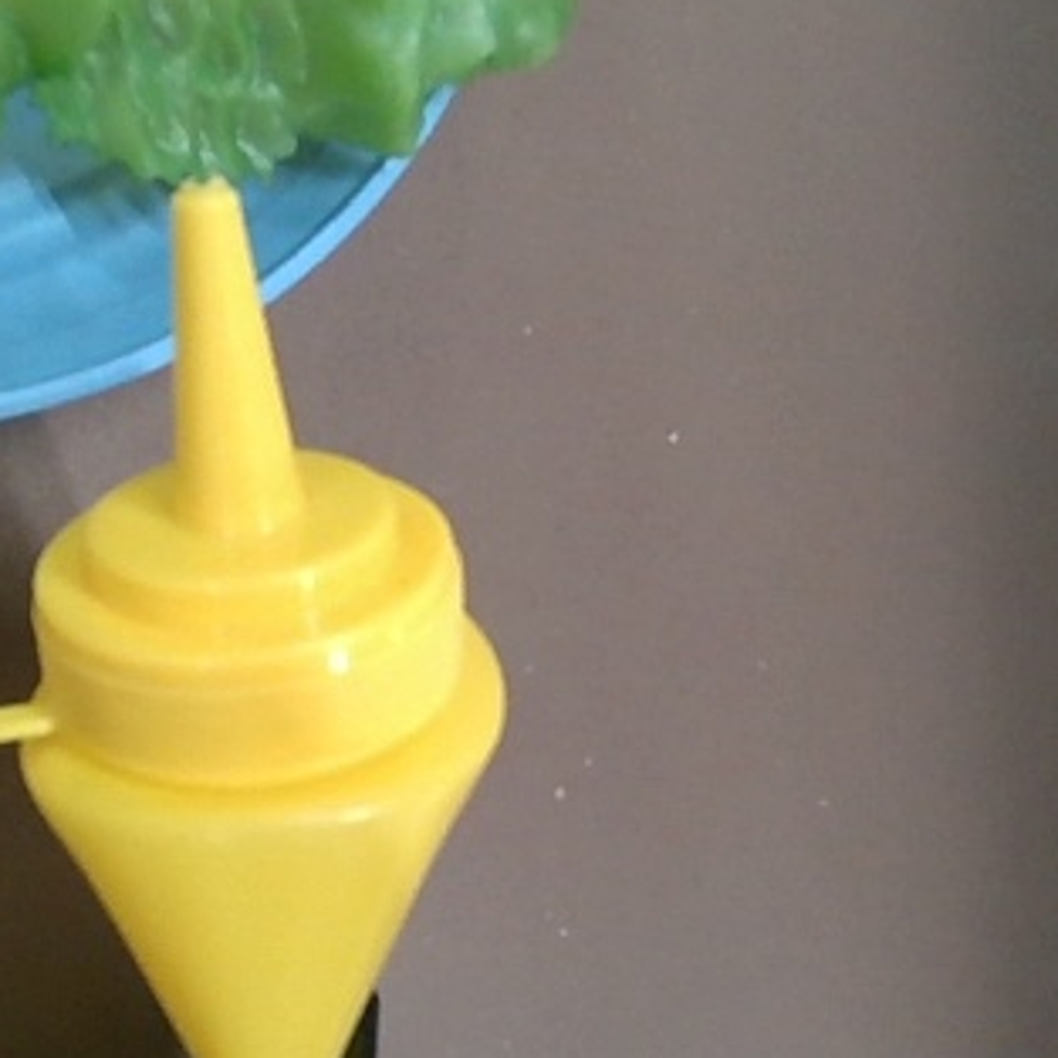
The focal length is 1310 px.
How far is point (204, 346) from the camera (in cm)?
10.4
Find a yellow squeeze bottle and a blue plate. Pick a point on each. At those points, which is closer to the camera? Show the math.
Yellow squeeze bottle: at (268, 694), depth: about 10.6 cm
Blue plate: at (49, 312), depth: about 16.0 cm
Depths: 10.6 < 16.0
Answer: yellow squeeze bottle
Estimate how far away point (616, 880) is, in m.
0.28
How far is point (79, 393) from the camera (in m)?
0.16
